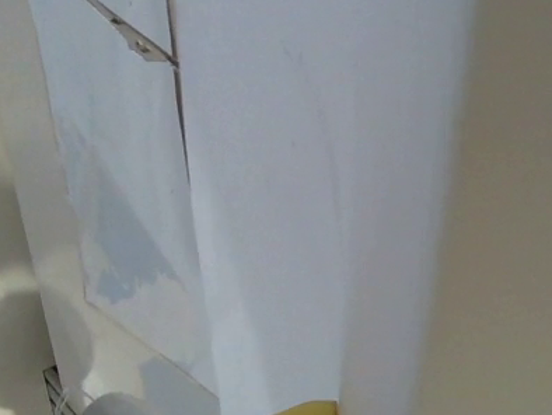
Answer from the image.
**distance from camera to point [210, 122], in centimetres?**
25.8 centimetres

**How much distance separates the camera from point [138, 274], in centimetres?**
38.3 centimetres

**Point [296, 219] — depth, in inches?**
8.7 inches

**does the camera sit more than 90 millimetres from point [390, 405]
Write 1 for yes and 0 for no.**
1

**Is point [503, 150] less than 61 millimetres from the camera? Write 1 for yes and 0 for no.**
0

